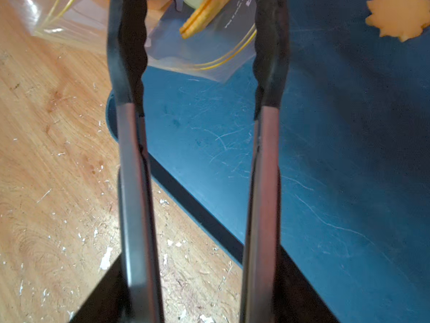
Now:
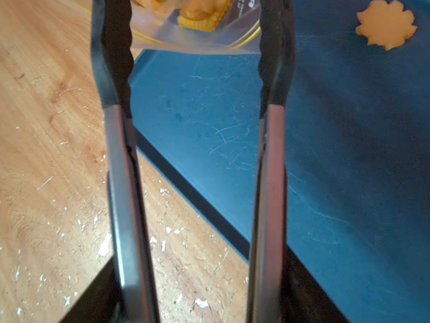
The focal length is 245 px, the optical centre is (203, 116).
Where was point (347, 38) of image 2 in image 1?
[356, 31]
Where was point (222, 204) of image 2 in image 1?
[224, 215]
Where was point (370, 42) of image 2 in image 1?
[383, 33]
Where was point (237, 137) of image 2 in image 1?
[238, 143]
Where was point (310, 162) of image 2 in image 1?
[318, 168]
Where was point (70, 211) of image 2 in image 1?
[70, 224]
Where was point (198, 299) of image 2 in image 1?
[203, 315]
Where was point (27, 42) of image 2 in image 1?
[21, 50]
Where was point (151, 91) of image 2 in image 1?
[147, 97]
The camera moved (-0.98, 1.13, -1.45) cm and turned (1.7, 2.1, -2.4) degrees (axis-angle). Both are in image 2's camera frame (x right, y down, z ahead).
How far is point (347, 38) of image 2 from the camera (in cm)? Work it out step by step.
In image 1: (356, 31)
Lens distortion: small, but non-square pixels can throw off triangulation
Depth ≈ 22.4 cm
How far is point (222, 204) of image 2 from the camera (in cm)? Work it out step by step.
In image 1: (224, 215)
Lens distortion: small, but non-square pixels can throw off triangulation
Depth ≈ 21.9 cm
